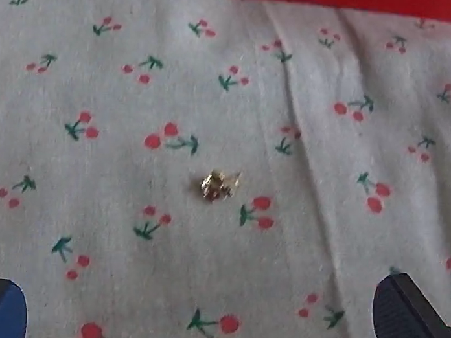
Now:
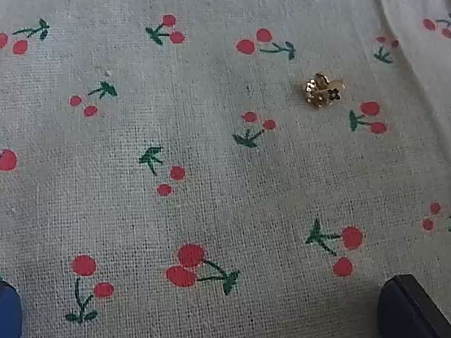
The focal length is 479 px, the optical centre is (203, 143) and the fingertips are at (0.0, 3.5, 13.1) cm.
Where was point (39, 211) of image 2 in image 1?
out of view
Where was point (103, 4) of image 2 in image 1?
[28, 102]
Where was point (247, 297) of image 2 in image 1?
out of view
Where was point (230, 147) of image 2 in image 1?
[129, 239]
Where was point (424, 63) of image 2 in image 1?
[324, 154]
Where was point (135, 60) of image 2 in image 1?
[54, 156]
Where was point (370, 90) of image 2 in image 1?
[264, 184]
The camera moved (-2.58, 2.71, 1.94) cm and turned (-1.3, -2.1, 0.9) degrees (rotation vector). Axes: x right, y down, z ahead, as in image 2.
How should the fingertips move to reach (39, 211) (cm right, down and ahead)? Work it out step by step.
In image 1: out of view, so can't triangulate
Estimated depth ≈ 12.2 cm
Right of the camera ≈ -4.4 cm
Down from the camera ≈ 1.8 cm
From the fingertips = (right, down, depth) − fingertips = (-4.4, 1.8, 12.2) − (0.0, 3.5, 13.1) = (-4.4, -1.7, -0.9) cm
Between the fingers? maybe
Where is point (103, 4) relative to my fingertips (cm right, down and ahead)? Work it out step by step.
In image 1: (28, 102)
Lens distortion: small
Corrected for the turn = (28, 102) rotated by (1.3, 2.1, -0.9) degrees = (47, 94)
Parallax in y = 94 − 4 = 90 px
Pixels from centre = 94 − 143 = -49 px
Depth = (focal length × move down − pixels from centre × move ahead) / parallax = (479 × 2.71 − (-49) × 1.94) / 90 = (1298.09 − (-95.06)) / 90 = 1393.15 / 90 = 15.5 cm
Right of the camera ≈ -3.4 cm
Down from the camera ≈ -4.7 cm
From the fingertips = (right, down, depth) − fingertips = (-3.4, -4.7, 15.5) − (0.0, 3.5, 13.1) = (-3.4, -8.2, 2.4) cm
Between the fingers? no
